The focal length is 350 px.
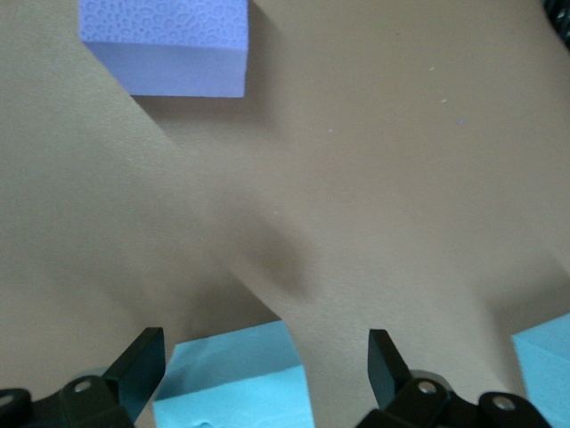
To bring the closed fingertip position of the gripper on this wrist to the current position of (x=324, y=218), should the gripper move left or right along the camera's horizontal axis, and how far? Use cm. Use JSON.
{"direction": "right", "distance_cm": 3.1}

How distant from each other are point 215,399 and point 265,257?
81mm

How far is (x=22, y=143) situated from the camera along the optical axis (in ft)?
0.571

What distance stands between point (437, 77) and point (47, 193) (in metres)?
0.227

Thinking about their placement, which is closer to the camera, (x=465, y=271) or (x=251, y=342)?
(x=251, y=342)

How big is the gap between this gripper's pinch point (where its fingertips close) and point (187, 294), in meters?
0.054

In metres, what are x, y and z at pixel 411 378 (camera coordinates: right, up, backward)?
(0.040, -0.053, -0.113)

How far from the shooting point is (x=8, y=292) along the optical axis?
175mm

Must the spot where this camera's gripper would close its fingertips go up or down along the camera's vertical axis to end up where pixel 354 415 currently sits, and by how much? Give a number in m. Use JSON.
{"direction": "down", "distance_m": 0.055}

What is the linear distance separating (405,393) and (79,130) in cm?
18.9

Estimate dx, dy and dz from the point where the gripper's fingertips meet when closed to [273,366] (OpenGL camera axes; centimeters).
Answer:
(0.5, 0.3, 2.7)

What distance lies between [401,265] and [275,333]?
0.281ft

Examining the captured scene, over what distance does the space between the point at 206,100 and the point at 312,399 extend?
0.589 ft

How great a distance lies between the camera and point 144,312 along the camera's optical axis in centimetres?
18.5

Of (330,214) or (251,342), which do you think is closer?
(251,342)

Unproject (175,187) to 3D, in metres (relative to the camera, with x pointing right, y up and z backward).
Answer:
(-0.061, 0.016, -0.185)

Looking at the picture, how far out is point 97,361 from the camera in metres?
0.182

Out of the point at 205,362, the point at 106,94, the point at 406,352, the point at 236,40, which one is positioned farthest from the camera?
the point at 406,352

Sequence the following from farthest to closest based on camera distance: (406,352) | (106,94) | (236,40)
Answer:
(406,352) → (106,94) → (236,40)

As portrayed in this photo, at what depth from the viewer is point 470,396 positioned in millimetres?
215

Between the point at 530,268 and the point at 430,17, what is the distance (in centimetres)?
16.8

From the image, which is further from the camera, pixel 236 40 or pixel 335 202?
pixel 335 202

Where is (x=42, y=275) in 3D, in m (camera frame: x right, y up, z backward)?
(-0.127, -0.029, -0.177)

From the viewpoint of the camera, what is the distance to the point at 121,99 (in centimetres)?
18.0

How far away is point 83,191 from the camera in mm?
179

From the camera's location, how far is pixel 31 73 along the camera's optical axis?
0.570ft

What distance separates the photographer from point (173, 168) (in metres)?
0.185
